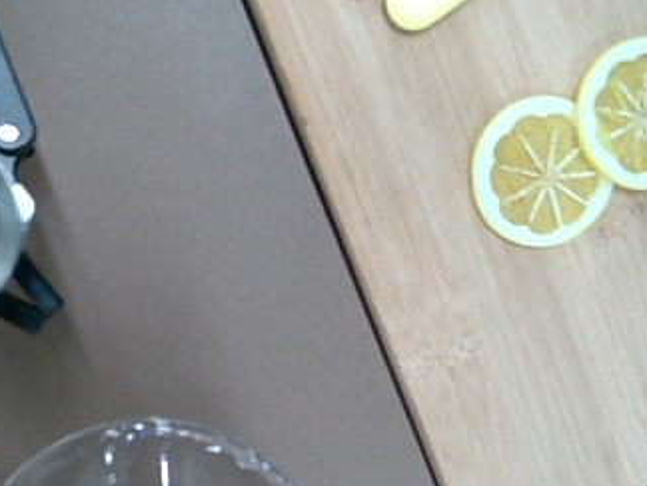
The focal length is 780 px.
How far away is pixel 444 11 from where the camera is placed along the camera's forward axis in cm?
30.8

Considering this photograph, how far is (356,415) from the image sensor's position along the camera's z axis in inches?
13.45

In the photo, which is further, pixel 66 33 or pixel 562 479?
pixel 562 479

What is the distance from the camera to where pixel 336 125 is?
311 mm

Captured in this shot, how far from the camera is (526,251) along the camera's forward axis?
329 mm

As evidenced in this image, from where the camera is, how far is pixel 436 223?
0.32 metres

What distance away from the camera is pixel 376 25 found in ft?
1.02

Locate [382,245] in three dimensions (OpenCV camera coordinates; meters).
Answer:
(0.023, 0.001, 0.319)

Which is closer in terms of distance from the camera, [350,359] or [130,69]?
[130,69]

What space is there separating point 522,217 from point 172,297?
0.15 meters

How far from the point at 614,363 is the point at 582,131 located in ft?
0.32

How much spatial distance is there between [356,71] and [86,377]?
0.17 m

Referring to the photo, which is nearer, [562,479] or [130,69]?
[130,69]

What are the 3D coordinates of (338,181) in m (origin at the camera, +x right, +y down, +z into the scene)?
(0.005, -0.024, 0.314)

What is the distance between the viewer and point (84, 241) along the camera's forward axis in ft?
1.03

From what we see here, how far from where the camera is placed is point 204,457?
20.1 centimetres

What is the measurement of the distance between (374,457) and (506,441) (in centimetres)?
5.6

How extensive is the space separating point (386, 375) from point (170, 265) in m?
0.11

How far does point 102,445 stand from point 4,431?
153mm

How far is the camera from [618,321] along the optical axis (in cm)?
33.9

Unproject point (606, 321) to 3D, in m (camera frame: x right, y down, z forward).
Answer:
(0.116, 0.033, 0.338)
